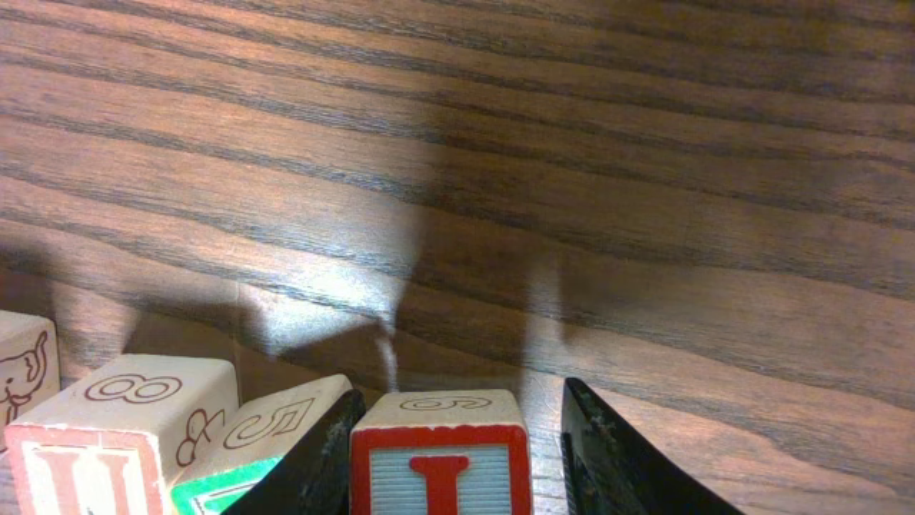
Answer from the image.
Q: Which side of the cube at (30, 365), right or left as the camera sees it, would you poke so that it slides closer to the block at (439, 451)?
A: left
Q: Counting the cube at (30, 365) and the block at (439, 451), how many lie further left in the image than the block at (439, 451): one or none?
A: one
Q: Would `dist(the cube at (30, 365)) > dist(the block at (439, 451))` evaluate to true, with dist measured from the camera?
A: yes
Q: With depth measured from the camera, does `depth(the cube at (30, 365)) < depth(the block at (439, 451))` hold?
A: no
